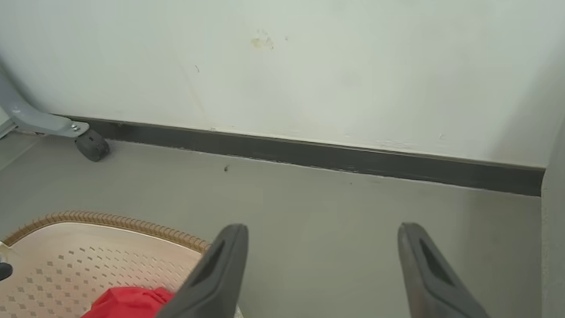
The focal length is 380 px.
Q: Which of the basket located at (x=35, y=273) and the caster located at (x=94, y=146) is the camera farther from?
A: the caster
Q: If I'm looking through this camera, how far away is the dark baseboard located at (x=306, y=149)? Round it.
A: 60 cm
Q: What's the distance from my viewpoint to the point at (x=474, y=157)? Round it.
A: 47 cm
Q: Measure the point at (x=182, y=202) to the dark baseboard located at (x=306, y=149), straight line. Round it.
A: 22 cm
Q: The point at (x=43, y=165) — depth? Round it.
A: 83 cm
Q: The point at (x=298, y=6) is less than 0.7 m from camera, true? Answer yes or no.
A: yes
